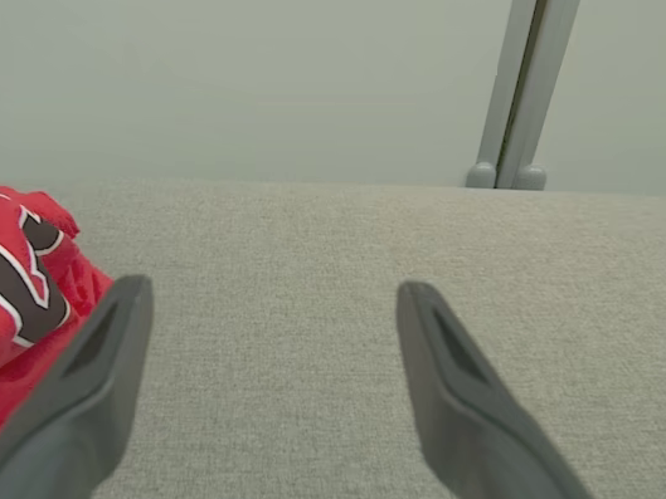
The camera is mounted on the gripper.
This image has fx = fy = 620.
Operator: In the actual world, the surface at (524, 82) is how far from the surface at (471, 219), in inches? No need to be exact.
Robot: approx 18in
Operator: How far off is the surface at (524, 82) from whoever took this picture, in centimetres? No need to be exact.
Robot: It's about 84cm away.
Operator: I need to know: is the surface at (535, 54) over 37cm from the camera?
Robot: yes
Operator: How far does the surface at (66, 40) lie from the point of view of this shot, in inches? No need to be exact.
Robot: Around 29in.
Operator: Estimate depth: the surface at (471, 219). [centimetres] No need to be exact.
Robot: Roughly 44cm.
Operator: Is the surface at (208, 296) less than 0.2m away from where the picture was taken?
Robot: no
